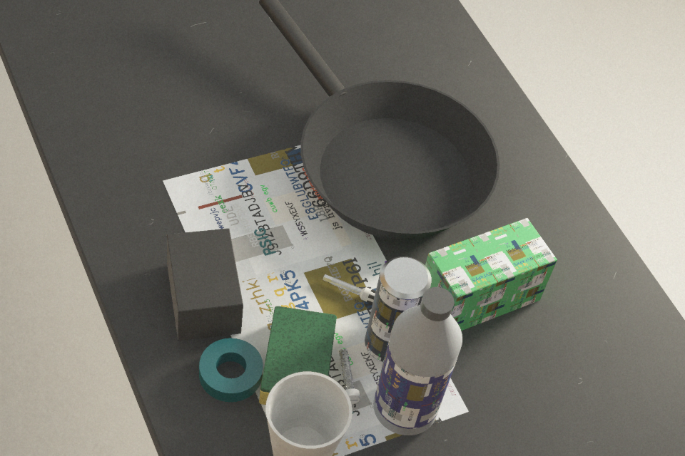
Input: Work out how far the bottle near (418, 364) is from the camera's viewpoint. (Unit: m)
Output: 1.16 metres from the camera.
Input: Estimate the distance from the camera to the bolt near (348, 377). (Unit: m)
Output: About 1.29 metres from the camera.
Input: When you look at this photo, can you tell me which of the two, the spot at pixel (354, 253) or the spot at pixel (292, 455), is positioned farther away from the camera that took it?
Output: The more distant is the spot at pixel (354, 253).
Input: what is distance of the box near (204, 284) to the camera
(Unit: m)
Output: It's about 1.29 metres away.
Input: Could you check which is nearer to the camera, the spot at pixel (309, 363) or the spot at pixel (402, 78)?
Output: The spot at pixel (309, 363) is the nearer one.
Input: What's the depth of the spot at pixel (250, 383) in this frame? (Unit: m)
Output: About 1.27 metres from the camera.
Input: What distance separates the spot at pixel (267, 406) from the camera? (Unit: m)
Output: Approximately 1.17 metres.
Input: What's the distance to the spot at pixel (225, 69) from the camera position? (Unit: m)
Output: 1.56 metres or so.
